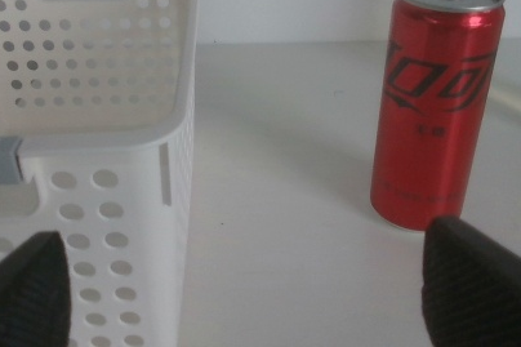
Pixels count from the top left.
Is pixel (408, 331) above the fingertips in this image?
no
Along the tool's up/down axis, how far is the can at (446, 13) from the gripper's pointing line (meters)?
up: 0.015 m
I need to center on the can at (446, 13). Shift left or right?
right
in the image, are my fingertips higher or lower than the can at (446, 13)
lower
